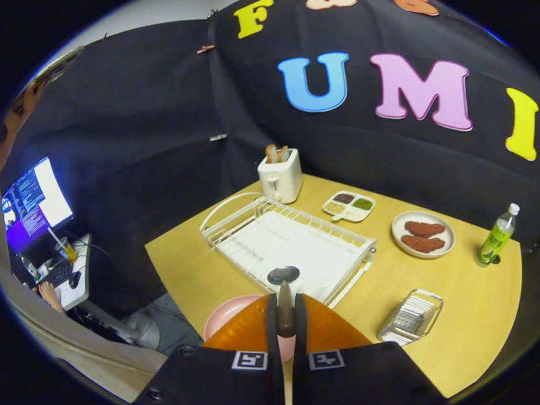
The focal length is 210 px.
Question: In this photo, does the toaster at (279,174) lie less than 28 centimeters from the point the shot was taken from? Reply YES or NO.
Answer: NO

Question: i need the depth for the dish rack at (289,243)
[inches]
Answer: roughly 21.7 inches

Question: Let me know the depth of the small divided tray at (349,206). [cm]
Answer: roughly 64.4 centimeters

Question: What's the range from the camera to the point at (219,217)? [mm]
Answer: roughly 753 millimeters

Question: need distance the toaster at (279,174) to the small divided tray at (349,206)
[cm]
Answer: roughly 26.1 centimeters

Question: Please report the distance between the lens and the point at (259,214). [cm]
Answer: roughly 69.6 centimeters

